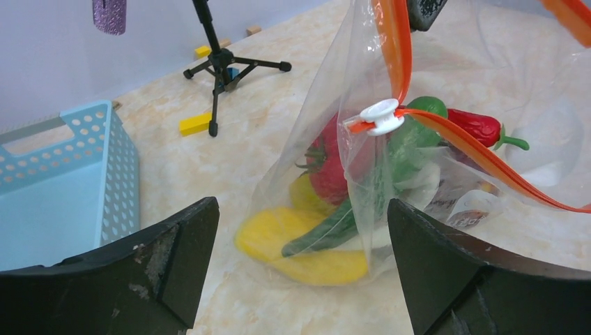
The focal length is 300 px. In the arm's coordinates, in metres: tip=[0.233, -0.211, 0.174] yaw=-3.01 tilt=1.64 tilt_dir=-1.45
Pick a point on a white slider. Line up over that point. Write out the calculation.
White slider: pixel (378, 113)
Where the gripper would land: (324, 316)
Offset right in the image ~ 0.037 m
Offset up in the image ~ 0.008 m
Image right, in the arm's axes = (cos(yaw), sin(yaw)) = (cos(-3.01), sin(-3.01)) = (-0.991, -0.131)
Image up, in the arm's axes = (-sin(yaw), cos(yaw)) = (0.131, -0.991)
Move = offset right * image right + offset up * image up = 0.037 * (-0.991, -0.131) + 0.008 * (0.131, -0.991) = (-0.036, -0.013) m
Goal = tip + move = (0.233, -0.211) + (-0.036, -0.013) = (0.197, -0.224) m
Distance to move = sqrt((-0.036)**2 + (-0.013)**2) = 0.038 m
Lined up before moving (within 0.02 m)? 0.038 >= 0.02, so no
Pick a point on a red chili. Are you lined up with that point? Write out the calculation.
Red chili: pixel (483, 127)
Where the gripper would land: (324, 316)
Offset right in the image ~ 0.131 m
Offset up in the image ~ 0.084 m
Image right, in the arm's axes = (cos(yaw), sin(yaw)) = (cos(-3.01), sin(-3.01)) = (-0.991, -0.131)
Image up, in the arm's axes = (-sin(yaw), cos(yaw)) = (0.131, -0.991)
Move = offset right * image right + offset up * image up = 0.131 * (-0.991, -0.131) + 0.084 * (0.131, -0.991) = (-0.119, -0.100) m
Goal = tip + move = (0.233, -0.211) + (-0.119, -0.100) = (0.114, -0.311) m
Distance to move = sqrt((-0.119)**2 + (-0.100)**2) = 0.155 m
Lined up (within 0.02 m)? 0.155 >= 0.02, so no
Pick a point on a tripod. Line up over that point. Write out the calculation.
Tripod: pixel (220, 58)
Where the gripper would land: (324, 316)
Offset right in the image ~ -0.132 m
Offset up in the image ~ 0.348 m
Image right, in the arm's axes = (cos(yaw), sin(yaw)) = (cos(-3.01), sin(-3.01)) = (-0.991, -0.131)
Image up, in the arm's axes = (-sin(yaw), cos(yaw)) = (0.131, -0.991)
Move = offset right * image right + offset up * image up = -0.132 * (-0.991, -0.131) + 0.348 * (0.131, -0.991) = (0.176, -0.328) m
Goal = tip + move = (0.233, -0.211) + (0.176, -0.328) = (0.409, -0.539) m
Distance to move = sqrt(0.176**2 + (-0.328)**2) = 0.372 m
Lined up before moving (within 0.02 m)? 0.372 >= 0.02, so no
